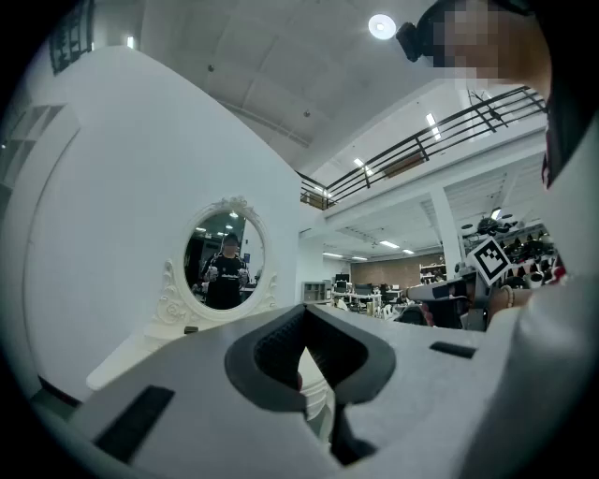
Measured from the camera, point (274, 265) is 895 mm away.
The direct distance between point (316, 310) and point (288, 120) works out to 5064 mm.
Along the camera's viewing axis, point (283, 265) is 936 mm out.
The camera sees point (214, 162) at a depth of 762 mm.
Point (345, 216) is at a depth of 3006 mm.
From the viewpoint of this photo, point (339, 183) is 3912 mm away.
